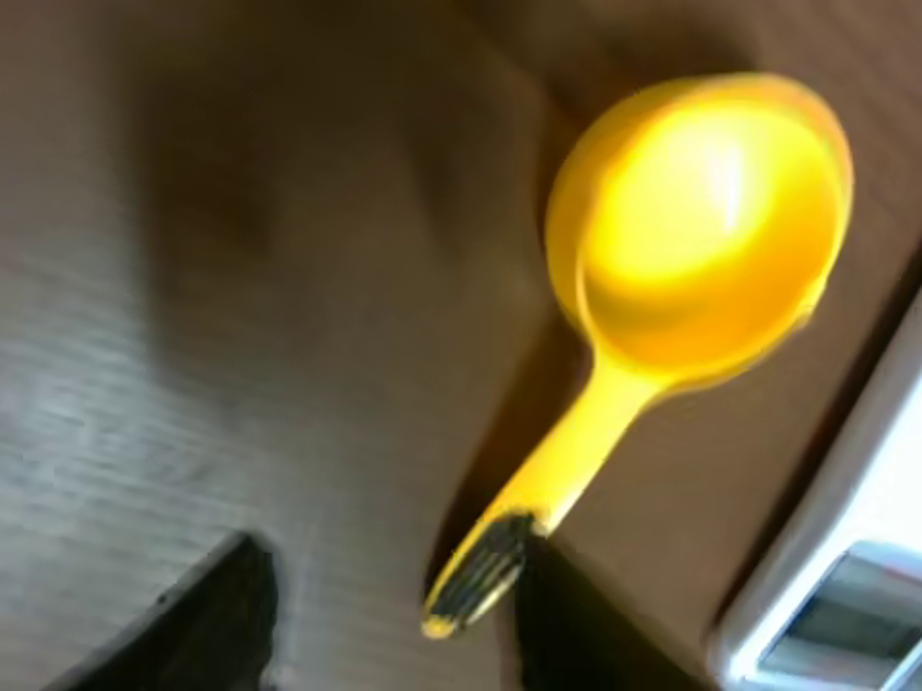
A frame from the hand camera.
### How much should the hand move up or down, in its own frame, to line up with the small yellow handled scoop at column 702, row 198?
The gripper should go 3.8 centimeters up.

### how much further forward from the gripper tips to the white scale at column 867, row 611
I'd say 7.3 centimeters.

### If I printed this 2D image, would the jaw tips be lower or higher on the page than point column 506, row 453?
In the 2D image, the jaw tips appear lower than point column 506, row 453.

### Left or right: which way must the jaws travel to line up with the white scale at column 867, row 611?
Pretty sure it's right.

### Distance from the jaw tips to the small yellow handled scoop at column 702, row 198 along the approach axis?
That'd be 8.2 centimeters.

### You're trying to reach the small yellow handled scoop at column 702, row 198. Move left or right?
From what I can see, right.

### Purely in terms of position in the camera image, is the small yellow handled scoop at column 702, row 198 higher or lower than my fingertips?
The small yellow handled scoop at column 702, row 198 is higher in the camera image.

